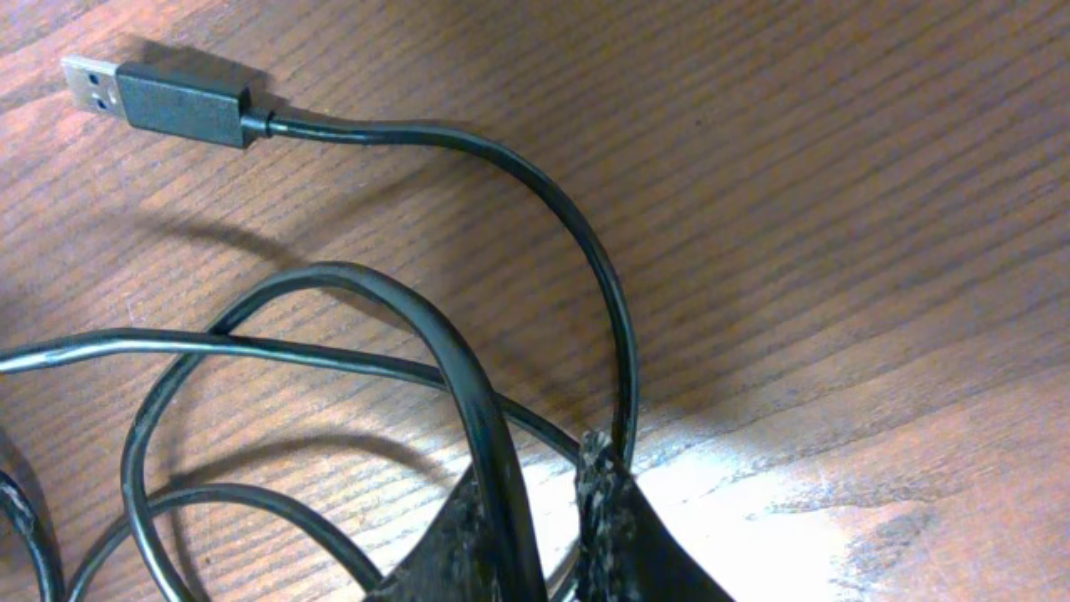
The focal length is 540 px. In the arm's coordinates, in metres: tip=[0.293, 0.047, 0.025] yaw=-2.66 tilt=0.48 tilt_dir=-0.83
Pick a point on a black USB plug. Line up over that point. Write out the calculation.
Black USB plug: at (169, 102)
Going straight down, the gripper lands at: (548, 451)
Gap right in the picture ≈ -0.088 m
Gap up in the picture ≈ 0.081 m
Picture right, in the arm's axes = (cos(yaw), sin(yaw)) = (cos(-2.66), sin(-2.66)) = (-0.886, -0.463)
Picture up, in the arm's axes = (-sin(yaw), cos(yaw)) = (0.463, -0.886)
Move = gap right · picture right + gap up · picture up = -0.088 · (-0.886, -0.463) + 0.081 · (0.463, -0.886) = (0.115, -0.031) m
Goal = tip + move = (0.293, 0.047) + (0.115, -0.031) = (0.408, 0.016) m
Length of the move = √(0.115² + (-0.031)²) = 0.119 m
Lined up before the move (within 0.02 m)? 0.119 ≥ 0.02, so no
